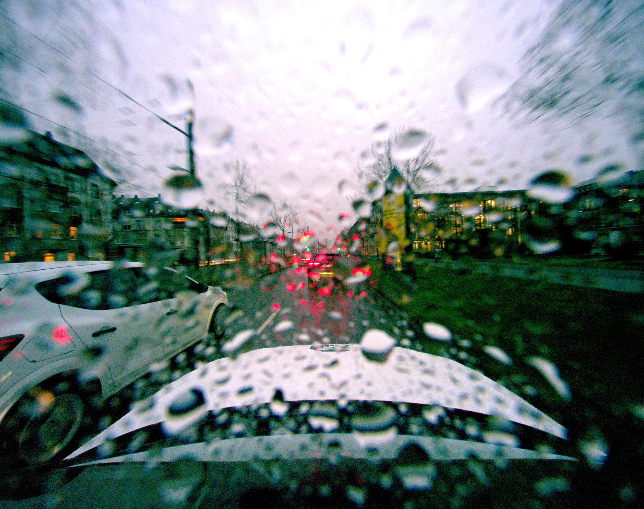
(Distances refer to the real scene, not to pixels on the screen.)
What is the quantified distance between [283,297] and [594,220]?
24192 millimetres

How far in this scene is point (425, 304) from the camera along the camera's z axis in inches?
233

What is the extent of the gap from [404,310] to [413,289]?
246 cm

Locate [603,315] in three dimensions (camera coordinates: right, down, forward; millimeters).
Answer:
(4828, 1074, 4193)

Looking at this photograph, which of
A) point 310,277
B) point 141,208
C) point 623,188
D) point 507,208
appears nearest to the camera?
point 310,277

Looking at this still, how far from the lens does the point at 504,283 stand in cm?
808

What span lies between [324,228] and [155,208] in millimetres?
62682

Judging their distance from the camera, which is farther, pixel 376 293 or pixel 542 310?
pixel 376 293

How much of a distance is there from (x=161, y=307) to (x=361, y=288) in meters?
8.11

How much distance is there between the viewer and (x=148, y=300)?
114 inches

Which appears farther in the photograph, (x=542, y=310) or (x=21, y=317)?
(x=542, y=310)

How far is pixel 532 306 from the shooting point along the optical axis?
17.0 feet

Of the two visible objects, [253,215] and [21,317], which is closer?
[21,317]

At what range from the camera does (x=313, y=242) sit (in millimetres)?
10428

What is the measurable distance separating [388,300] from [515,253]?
20990mm

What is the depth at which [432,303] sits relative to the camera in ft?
19.9

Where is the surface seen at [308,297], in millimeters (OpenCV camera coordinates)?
(-744, 1843, 10241)

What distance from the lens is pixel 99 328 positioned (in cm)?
215

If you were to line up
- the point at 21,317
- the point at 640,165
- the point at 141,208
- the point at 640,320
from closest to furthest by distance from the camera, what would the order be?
the point at 21,317 → the point at 640,320 → the point at 640,165 → the point at 141,208

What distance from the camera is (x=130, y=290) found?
2.52m

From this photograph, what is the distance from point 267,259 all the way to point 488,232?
87.4 ft

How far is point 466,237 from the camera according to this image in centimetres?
3549

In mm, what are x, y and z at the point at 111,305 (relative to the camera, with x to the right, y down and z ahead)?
(-2074, 502, 2325)
